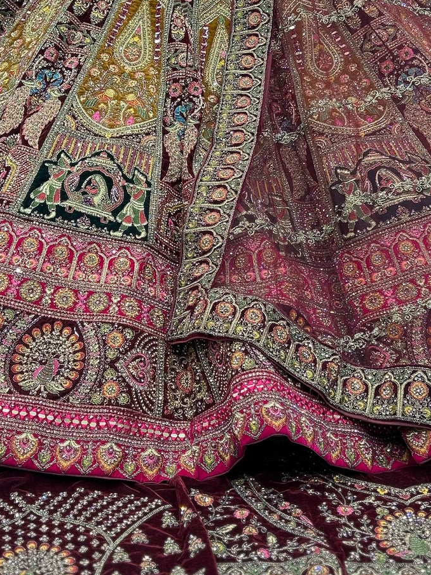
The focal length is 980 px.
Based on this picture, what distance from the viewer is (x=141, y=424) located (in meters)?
1.32

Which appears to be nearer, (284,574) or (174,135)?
(284,574)

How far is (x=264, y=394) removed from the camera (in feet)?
4.05

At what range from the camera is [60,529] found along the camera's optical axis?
1.17 metres

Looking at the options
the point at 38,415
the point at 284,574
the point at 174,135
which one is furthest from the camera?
the point at 174,135

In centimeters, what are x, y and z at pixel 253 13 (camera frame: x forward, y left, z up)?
(159, -6, 45)

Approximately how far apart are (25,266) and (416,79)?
690 millimetres

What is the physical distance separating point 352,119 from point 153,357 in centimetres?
51

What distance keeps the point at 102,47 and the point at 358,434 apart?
75cm

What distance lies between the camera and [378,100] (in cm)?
156

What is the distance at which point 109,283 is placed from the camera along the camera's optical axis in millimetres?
1392

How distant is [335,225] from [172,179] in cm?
26

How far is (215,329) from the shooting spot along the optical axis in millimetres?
1299

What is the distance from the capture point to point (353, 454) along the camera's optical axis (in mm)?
1289

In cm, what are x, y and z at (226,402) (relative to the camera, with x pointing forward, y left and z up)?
(127, -1, -15)

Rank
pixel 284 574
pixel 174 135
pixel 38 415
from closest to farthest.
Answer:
pixel 284 574 < pixel 38 415 < pixel 174 135

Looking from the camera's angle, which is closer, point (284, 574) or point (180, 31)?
point (284, 574)

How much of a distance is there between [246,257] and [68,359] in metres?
0.29

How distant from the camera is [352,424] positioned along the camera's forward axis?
132 centimetres

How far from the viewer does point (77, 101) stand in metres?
1.54

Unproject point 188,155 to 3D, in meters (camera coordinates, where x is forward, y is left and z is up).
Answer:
(1.52, 0.04, 0.21)

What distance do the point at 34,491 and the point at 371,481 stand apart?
1.42ft

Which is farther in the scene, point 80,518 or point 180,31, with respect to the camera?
point 180,31
